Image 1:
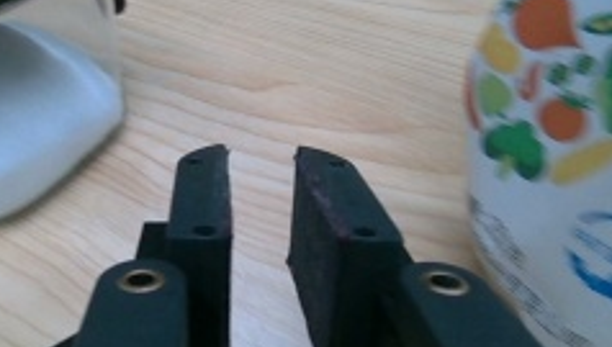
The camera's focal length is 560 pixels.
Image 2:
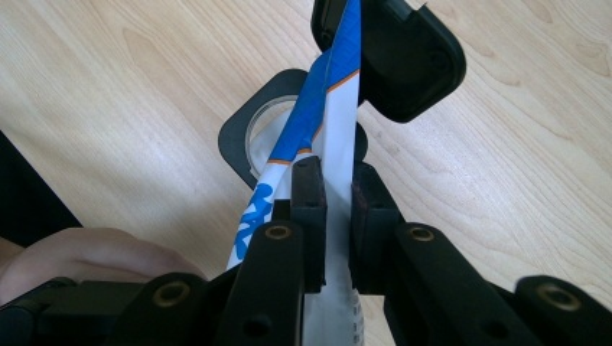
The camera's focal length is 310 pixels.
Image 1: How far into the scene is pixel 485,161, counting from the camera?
14.5cm
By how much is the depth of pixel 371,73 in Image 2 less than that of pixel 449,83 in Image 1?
8.1cm
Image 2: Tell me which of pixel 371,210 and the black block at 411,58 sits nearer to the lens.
Pixel 371,210
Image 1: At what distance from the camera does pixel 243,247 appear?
16.3cm
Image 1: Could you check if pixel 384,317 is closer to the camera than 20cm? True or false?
True
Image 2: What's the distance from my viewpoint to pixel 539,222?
26.5cm
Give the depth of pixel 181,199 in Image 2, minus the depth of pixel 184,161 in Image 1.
16.6cm
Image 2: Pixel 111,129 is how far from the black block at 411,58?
25.5cm
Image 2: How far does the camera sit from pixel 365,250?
8.0cm
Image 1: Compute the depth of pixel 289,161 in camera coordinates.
19.3cm
